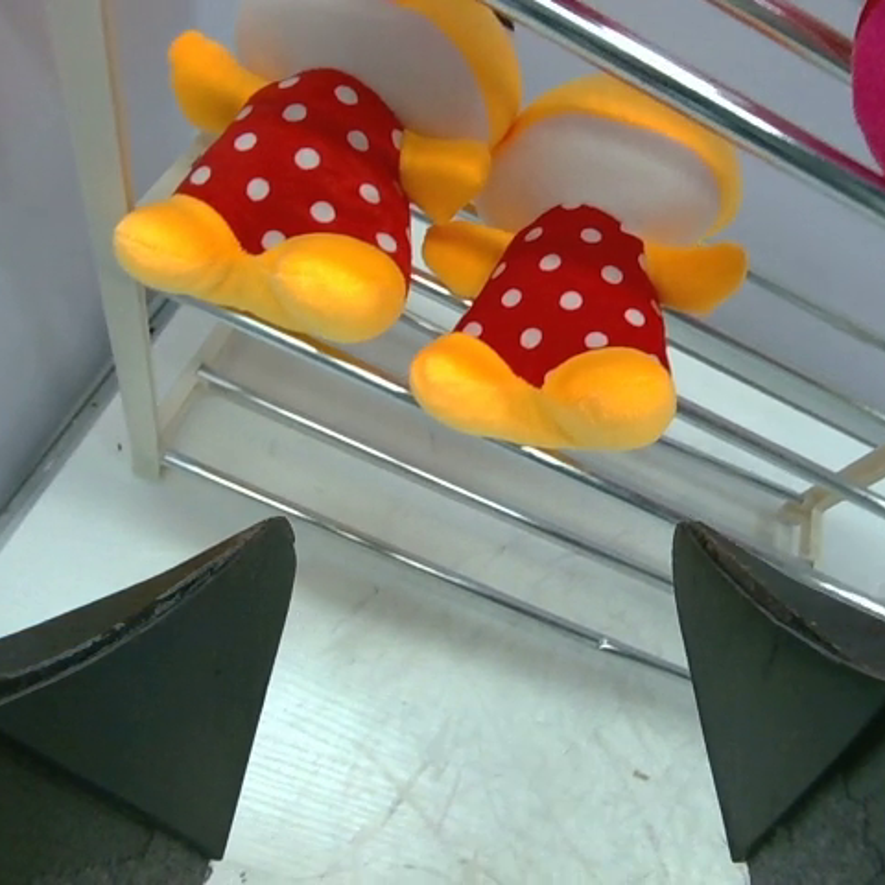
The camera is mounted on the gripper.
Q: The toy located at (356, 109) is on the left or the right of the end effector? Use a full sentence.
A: To grasp the toy located at (356, 109), the jaws have to slide left.
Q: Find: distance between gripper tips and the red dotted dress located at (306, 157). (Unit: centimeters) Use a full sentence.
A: The gap from the gripper tips to the red dotted dress located at (306, 157) is around 17.0 cm.
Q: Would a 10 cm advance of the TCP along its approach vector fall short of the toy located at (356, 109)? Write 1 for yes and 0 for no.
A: 1
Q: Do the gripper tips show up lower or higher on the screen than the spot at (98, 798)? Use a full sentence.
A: In the image, the gripper tips appear higher than the spot at (98, 798).
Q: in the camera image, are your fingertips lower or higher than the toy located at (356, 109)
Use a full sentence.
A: The fingertips are lower in the camera image.
